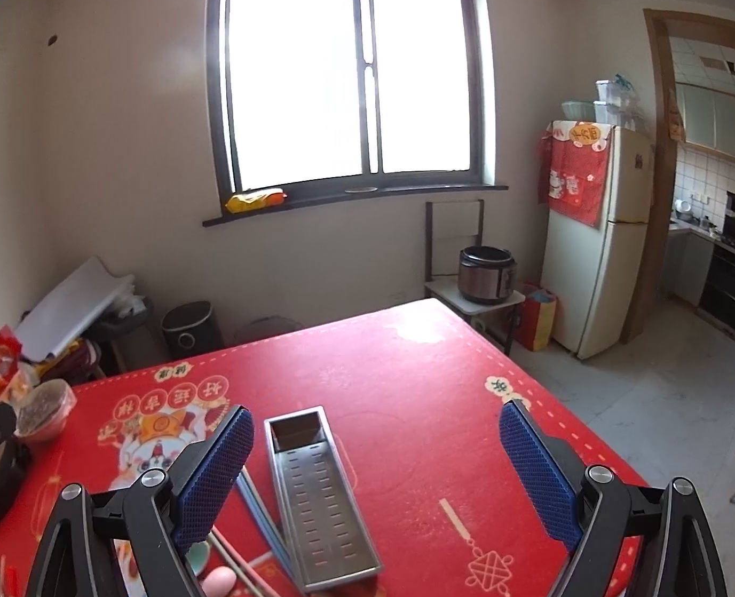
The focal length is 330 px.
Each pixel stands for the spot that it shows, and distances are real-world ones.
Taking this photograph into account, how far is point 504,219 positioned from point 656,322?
172.8cm

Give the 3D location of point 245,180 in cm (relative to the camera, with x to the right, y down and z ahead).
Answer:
(-54.9, -54.1, 135.3)

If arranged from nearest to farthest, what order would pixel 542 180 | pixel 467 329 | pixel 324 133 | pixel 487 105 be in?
pixel 467 329
pixel 324 133
pixel 487 105
pixel 542 180

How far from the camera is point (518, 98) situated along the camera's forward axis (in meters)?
1.484

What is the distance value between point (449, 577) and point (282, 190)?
4.894 ft

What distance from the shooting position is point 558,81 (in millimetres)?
1468

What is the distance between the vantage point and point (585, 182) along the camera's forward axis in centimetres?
137.6

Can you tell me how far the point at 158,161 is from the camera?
3.495 feet

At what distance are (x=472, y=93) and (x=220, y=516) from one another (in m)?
2.055

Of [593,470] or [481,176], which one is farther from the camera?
[481,176]

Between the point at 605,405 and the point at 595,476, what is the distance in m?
1.811

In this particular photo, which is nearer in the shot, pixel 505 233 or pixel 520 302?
pixel 520 302

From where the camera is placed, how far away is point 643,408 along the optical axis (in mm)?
1252

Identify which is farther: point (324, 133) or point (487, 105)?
point (487, 105)

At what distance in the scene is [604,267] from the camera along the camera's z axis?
138.8 cm

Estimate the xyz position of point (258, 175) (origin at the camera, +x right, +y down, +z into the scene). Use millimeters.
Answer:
(-494, -565, 1369)

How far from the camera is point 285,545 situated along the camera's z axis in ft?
1.040

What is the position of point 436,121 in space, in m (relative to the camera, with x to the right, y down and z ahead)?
(0.366, -0.959, 1.574)

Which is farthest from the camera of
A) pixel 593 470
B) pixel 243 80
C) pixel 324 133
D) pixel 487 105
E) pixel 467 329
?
pixel 487 105

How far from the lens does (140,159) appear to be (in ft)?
3.370

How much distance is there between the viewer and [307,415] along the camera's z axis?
0.493 metres

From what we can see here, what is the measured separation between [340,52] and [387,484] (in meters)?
1.662

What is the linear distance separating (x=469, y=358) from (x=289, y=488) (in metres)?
0.430
